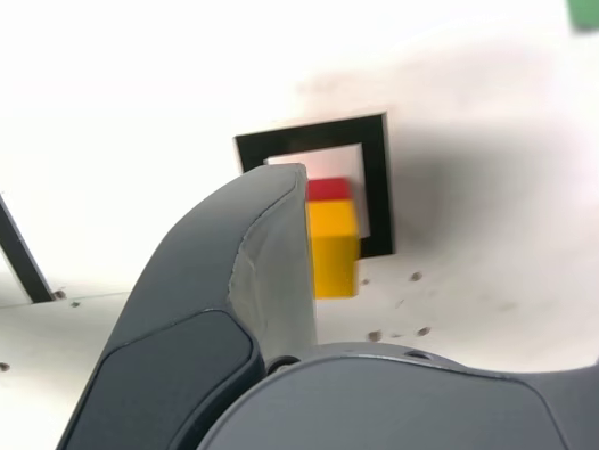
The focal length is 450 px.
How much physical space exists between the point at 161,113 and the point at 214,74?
43 millimetres

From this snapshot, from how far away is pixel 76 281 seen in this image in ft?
1.120

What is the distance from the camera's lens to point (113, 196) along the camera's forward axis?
30.6 cm

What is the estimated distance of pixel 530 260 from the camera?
0.328m

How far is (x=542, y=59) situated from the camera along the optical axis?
0.259 m

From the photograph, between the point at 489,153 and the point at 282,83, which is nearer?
the point at 282,83

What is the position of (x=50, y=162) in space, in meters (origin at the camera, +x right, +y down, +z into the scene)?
(-0.166, -0.042, 0.294)

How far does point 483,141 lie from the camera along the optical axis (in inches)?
11.18

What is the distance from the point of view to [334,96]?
0.270 m

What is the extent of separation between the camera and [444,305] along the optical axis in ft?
1.145

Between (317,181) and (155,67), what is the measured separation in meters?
0.122

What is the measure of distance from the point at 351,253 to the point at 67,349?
276 millimetres

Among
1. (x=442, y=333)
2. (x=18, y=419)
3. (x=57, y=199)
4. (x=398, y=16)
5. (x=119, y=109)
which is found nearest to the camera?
(x=398, y=16)

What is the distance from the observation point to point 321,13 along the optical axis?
0.812ft

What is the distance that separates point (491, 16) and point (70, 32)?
24.4 cm

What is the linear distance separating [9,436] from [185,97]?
15.15 inches

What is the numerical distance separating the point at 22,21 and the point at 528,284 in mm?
383

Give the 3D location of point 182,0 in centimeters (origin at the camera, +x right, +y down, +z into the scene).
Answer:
(-6.6, -12.7, 24.5)

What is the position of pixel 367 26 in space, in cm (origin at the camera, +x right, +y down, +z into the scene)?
(3.9, -11.4, 25.1)

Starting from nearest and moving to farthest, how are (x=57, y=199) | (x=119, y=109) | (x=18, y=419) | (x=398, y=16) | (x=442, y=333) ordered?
1. (x=398, y=16)
2. (x=119, y=109)
3. (x=57, y=199)
4. (x=442, y=333)
5. (x=18, y=419)

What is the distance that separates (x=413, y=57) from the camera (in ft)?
0.850

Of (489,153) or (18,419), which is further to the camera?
(18,419)

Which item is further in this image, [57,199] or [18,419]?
[18,419]
